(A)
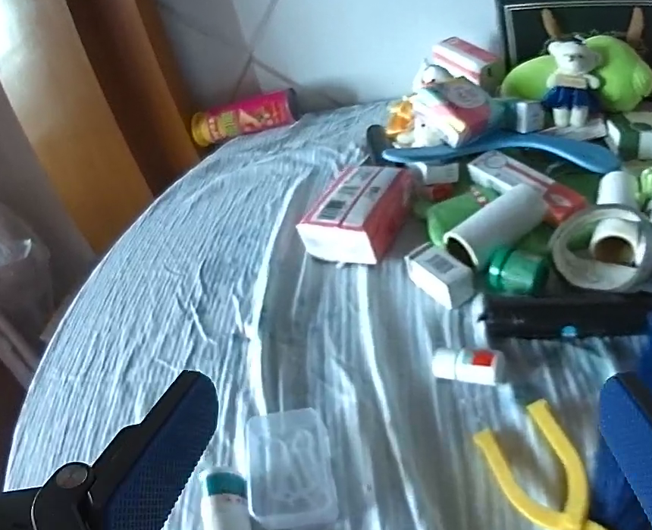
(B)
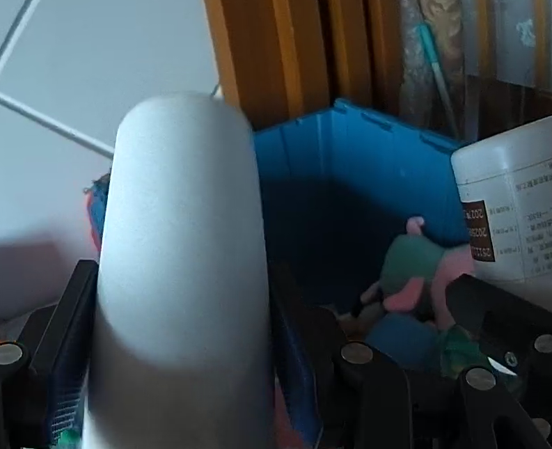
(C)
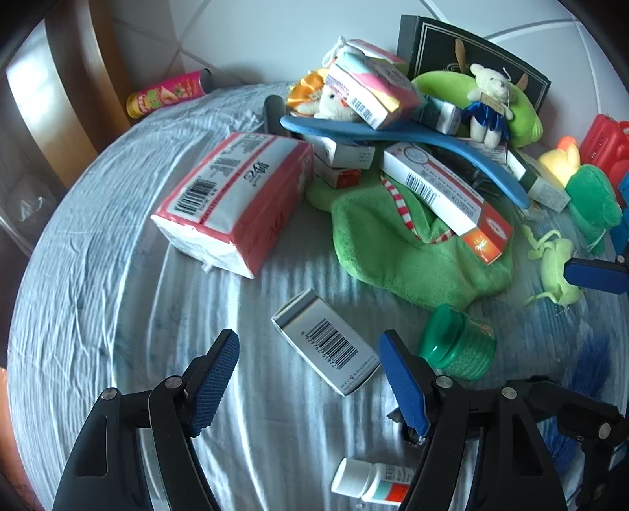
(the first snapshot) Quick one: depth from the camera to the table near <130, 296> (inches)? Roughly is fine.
23 inches
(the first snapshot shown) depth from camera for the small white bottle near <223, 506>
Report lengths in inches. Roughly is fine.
12 inches
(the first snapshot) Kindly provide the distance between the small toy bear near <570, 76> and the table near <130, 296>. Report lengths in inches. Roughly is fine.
24 inches
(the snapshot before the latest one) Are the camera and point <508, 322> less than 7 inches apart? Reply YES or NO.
YES
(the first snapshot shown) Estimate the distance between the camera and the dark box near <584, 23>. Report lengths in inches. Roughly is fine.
20 inches
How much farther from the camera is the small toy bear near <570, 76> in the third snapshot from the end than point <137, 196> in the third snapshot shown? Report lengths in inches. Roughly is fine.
9 inches
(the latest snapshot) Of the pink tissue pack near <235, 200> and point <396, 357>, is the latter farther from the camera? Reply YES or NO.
NO
